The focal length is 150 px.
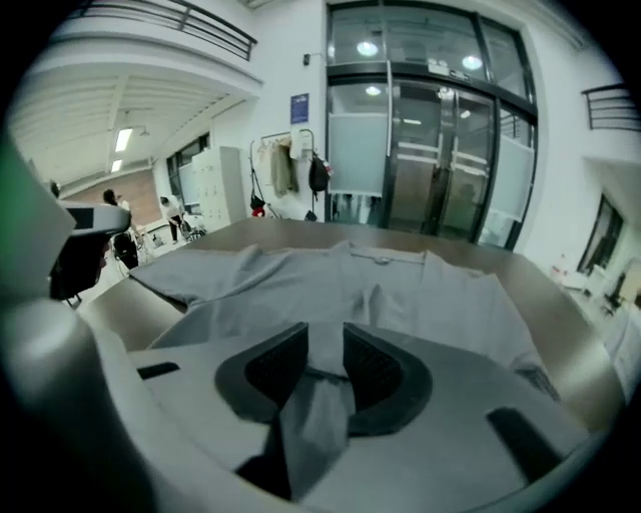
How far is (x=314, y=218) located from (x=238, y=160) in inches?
71.15

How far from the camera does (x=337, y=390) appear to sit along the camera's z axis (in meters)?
0.102

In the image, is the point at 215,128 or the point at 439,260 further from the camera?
the point at 215,128

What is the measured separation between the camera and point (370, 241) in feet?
1.290

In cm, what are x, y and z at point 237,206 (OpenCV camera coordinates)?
(-156.1, -80.6, 250.8)

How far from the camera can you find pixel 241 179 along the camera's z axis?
2443 millimetres

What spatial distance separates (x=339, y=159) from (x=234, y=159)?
1791 mm

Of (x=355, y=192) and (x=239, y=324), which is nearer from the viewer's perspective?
(x=239, y=324)

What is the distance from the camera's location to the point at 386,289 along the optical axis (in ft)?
0.736

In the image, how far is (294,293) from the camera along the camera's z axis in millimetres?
214

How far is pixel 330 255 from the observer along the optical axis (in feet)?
1.037

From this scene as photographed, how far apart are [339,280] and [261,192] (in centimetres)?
261.8

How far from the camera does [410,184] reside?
1.911 meters

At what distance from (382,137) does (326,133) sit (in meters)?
0.825

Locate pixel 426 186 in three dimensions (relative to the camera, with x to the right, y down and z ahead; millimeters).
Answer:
(1489, -922, 1838)

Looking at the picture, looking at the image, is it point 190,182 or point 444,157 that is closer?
point 444,157

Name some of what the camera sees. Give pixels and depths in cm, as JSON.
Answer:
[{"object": "grey cuff", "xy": [324, 375], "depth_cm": 11.4}]

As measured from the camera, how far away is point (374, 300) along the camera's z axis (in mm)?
201
